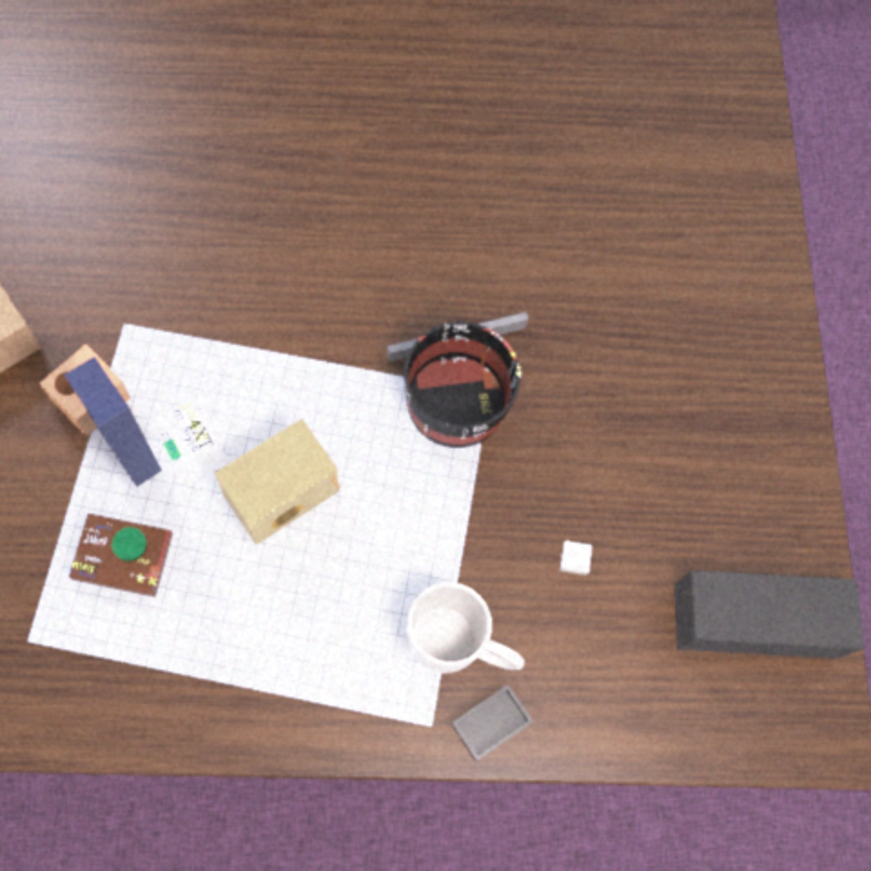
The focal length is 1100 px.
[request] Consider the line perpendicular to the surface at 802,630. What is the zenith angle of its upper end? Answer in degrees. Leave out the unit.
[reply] 0
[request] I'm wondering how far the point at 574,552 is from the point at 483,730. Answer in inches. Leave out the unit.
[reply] 8.0
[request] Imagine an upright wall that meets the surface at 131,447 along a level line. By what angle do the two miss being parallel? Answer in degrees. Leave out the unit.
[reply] 0
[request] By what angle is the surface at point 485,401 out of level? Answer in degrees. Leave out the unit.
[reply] 0
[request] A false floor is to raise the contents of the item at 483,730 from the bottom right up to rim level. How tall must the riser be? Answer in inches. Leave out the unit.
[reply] 0.4
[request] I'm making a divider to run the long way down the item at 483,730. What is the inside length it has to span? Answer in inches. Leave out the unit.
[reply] 2.4
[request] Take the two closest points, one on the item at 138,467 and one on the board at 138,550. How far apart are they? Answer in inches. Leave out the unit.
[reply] 1.6
